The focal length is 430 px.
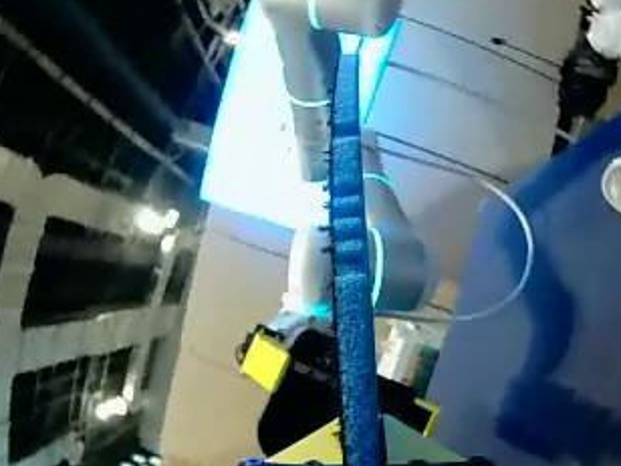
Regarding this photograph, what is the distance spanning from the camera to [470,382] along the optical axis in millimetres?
785

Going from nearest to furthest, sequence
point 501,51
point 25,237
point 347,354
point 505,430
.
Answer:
point 347,354
point 505,430
point 501,51
point 25,237

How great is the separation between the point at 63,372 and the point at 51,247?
5.518ft

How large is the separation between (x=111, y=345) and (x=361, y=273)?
6.220 meters

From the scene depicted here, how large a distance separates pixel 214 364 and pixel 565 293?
2.320 meters

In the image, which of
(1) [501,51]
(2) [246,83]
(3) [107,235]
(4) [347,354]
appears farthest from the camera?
(3) [107,235]

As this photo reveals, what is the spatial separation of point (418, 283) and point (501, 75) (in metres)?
2.278

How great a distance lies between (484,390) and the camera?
0.703 metres

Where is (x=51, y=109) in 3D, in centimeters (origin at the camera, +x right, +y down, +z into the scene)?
(-261.4, -122.7, 356.1)

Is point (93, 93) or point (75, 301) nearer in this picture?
point (93, 93)

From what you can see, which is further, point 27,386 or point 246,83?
point 27,386

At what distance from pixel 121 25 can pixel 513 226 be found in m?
4.618

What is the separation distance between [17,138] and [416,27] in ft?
11.669

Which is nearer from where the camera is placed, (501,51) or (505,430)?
(505,430)

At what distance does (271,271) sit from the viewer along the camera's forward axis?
7.951ft

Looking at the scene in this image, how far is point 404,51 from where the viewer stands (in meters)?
2.351

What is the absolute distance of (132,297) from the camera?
5.642 m

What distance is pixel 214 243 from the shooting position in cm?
245.0

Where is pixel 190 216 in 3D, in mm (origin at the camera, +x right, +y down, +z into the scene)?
(-1839, -254, 6346)

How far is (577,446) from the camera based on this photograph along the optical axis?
1.234 ft

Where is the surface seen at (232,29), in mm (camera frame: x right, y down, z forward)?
(-1228, -3009, 5771)

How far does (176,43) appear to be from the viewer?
4.906m

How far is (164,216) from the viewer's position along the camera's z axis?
583.2 cm
